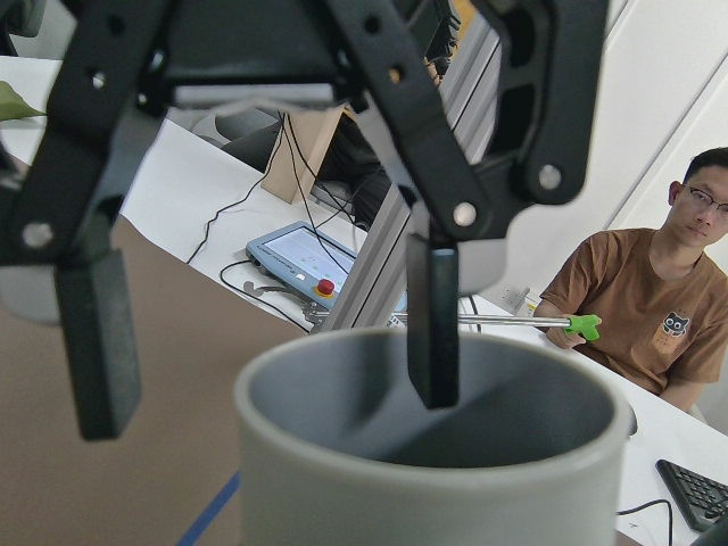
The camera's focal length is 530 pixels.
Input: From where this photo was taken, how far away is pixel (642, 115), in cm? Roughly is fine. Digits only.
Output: 213
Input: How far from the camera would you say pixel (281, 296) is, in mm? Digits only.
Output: 892
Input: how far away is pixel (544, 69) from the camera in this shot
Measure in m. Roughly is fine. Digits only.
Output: 0.11
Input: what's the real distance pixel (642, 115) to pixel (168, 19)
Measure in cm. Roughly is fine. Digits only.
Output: 241
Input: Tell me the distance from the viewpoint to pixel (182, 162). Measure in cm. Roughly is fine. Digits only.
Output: 123
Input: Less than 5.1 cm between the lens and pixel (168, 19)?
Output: no
